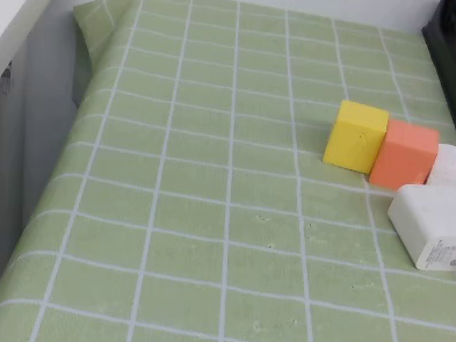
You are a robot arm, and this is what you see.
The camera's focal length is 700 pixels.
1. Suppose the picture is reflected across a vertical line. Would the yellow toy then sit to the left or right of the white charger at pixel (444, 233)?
right
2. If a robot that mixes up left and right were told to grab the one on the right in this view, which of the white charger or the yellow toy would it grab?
the yellow toy
